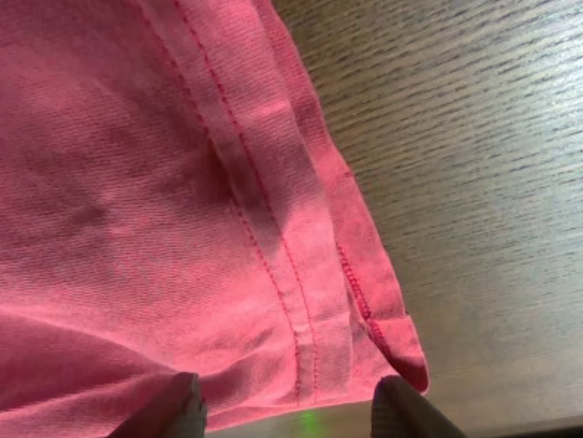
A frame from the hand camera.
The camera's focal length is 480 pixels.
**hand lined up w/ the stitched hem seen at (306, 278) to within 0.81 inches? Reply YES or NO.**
YES

